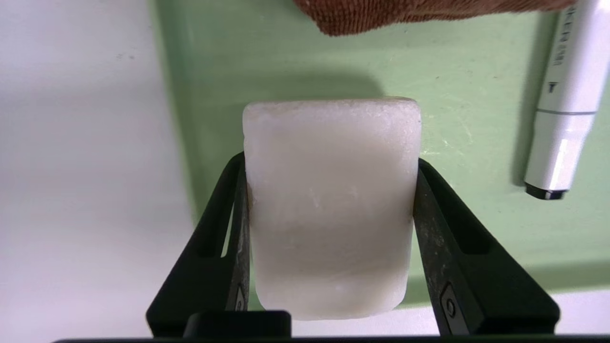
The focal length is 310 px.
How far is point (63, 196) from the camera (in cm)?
13.4
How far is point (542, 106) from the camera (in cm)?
12.7
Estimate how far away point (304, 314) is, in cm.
12.6
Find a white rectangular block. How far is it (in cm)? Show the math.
Location: (331, 205)
Endpoints: (331, 100), (336, 320)
Size in pixels = √((336 - 331)² + (320 - 100)²) = 220 px
Real size ≈ 8.8 cm
Depth = focal length × real size / size in pixels = 310 × 8.8 / 220 = 12.4 cm
